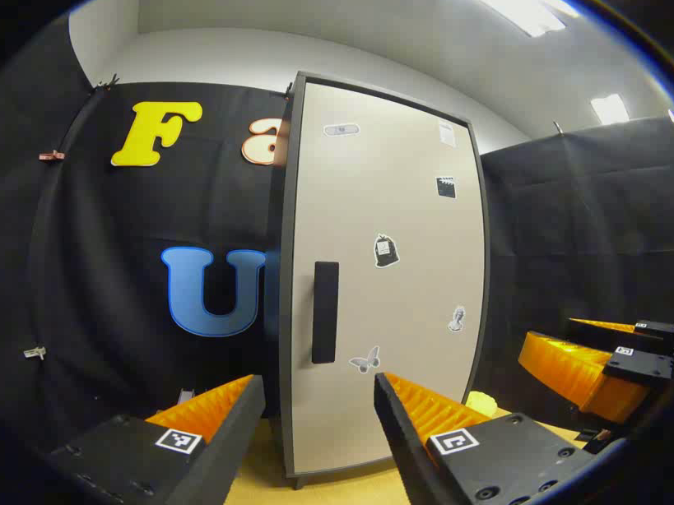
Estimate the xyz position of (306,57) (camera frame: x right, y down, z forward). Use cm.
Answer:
(-13.4, -115.9, 100.8)

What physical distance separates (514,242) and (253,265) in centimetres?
130.3

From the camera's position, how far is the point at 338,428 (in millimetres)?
349

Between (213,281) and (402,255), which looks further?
(213,281)

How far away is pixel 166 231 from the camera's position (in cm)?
65.8

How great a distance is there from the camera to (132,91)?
61.2cm

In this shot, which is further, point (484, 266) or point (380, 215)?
point (484, 266)

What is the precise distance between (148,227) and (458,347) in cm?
87.1

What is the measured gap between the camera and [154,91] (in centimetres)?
65.1

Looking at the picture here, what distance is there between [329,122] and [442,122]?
27.7 centimetres

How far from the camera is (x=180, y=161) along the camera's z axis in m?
0.691

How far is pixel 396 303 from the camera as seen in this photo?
395 millimetres

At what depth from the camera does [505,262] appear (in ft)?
3.994

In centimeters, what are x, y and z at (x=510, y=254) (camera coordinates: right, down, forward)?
(94.3, 1.3, 120.6)

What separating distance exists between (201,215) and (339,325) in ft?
1.943

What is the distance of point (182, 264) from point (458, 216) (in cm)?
71.8

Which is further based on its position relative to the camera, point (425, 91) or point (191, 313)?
point (425, 91)

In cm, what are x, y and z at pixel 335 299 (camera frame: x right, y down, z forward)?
(-0.2, 7.1, 34.1)

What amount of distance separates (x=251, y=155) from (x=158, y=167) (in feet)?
1.061

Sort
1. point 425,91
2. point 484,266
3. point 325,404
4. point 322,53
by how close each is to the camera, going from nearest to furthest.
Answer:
point 325,404, point 484,266, point 322,53, point 425,91

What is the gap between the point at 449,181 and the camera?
460 millimetres

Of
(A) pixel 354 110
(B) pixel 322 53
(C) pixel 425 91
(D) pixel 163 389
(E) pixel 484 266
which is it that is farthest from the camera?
(C) pixel 425 91

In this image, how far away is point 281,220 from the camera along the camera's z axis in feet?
1.160
